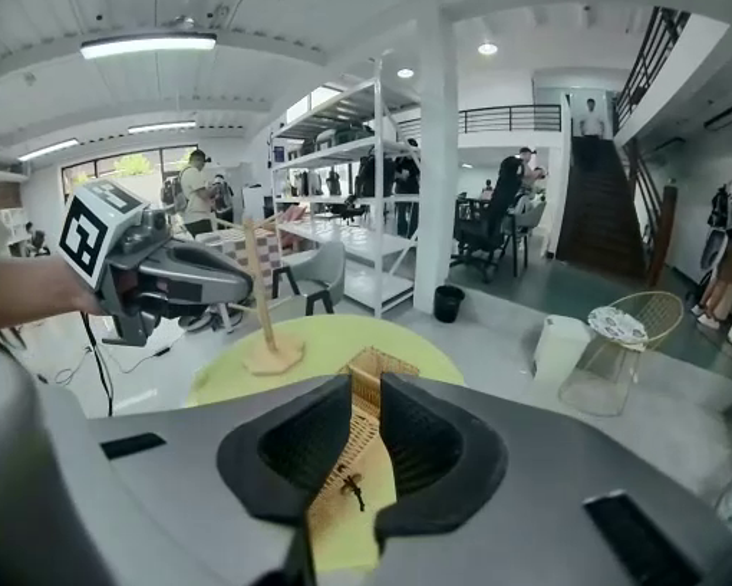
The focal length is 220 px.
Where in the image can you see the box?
[360,407]

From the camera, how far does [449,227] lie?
5.553 feet

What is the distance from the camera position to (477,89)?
437.1cm

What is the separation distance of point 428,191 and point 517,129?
5908mm

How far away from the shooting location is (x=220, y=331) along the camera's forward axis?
5.657 feet

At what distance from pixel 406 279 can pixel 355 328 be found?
1.739m

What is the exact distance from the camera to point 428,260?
176.6cm

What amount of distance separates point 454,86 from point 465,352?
80.92 inches

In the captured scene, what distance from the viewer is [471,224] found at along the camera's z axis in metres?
1.788

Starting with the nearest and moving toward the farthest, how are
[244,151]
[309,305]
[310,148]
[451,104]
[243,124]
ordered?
[309,305] → [451,104] → [310,148] → [243,124] → [244,151]

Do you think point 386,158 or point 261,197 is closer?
point 386,158

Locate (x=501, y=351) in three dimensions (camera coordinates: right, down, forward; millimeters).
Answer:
(1019, 463, 1480)

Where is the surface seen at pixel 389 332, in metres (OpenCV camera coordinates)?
(0.067, 0.113, 0.612)

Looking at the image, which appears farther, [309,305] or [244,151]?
[244,151]

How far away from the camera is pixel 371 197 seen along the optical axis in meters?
1.446

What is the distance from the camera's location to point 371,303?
6.207 ft

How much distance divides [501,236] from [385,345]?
1.760 m

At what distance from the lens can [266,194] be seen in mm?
4957
